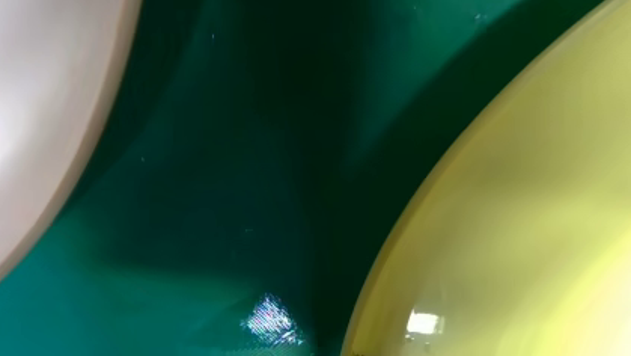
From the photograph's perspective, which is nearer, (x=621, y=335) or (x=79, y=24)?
(x=79, y=24)

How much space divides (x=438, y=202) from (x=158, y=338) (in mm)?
62

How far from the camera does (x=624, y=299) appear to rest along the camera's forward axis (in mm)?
93

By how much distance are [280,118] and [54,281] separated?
0.179 feet

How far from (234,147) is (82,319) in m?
0.048

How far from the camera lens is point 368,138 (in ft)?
0.277

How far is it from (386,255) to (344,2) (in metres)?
0.045

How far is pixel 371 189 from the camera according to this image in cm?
8.7

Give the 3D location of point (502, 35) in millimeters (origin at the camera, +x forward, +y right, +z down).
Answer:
(78, 30, -23)

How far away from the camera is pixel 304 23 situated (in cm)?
7.9

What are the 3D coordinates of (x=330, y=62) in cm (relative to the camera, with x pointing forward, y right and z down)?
(8.1, 0.3, -1.9)

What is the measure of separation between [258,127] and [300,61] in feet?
0.043

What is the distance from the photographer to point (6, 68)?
3.01 inches

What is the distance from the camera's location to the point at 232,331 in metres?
0.098

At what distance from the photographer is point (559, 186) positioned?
8.5 centimetres

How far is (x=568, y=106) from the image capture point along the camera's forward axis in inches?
3.19

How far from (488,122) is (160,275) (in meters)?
0.067

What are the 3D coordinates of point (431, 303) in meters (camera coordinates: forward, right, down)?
(0.094, 0.023, 0.025)

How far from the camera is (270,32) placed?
80 mm
